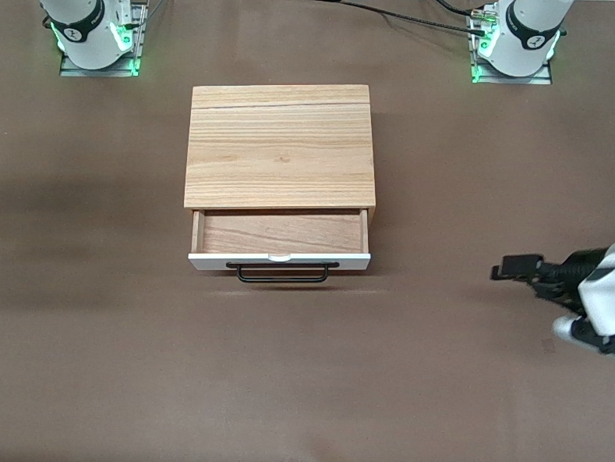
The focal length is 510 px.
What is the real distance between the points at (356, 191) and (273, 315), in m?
0.325
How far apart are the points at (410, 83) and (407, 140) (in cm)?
16.3
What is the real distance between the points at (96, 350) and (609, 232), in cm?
113.4
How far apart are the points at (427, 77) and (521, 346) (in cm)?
67.6
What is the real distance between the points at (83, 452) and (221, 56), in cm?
95.2
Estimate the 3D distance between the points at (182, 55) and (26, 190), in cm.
49.8
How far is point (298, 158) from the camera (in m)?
0.948
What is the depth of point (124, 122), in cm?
122.5
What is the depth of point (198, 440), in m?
0.992
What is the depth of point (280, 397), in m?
1.015
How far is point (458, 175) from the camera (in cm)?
117.6
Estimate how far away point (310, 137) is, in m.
0.962
